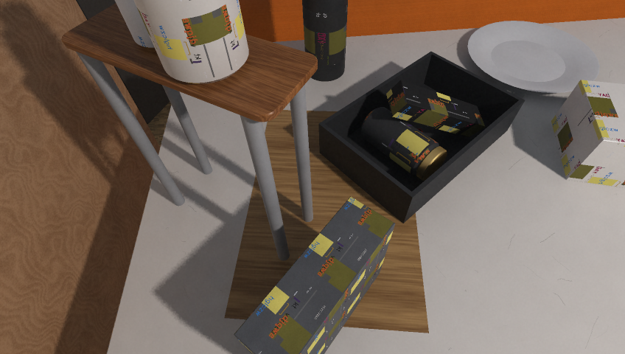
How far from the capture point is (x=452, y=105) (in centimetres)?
60.0

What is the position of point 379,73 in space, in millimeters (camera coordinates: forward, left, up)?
(782, -149, 232)

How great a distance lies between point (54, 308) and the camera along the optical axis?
0.643 m

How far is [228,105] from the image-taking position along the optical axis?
0.941 ft

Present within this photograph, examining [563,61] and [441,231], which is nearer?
[441,231]

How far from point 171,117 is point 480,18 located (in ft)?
2.870

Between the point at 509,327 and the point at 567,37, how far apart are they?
0.707 meters

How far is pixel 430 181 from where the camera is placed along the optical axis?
50.8 cm

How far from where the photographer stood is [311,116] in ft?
2.312

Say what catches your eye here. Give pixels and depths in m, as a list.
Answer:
- jar (403,143): 0.571 m
- plate (533,56): 0.793 m
- box (433,109): 0.565 m

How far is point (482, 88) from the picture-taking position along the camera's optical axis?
647 millimetres

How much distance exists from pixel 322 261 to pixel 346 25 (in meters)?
0.517

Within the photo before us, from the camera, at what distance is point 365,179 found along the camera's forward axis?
569mm

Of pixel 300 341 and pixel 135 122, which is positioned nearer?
pixel 300 341

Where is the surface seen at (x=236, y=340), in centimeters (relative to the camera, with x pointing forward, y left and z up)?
(45.9, 9.9, -21.5)

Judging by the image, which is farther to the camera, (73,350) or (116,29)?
(73,350)

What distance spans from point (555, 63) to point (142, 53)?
2.760 feet

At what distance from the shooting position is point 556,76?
749mm
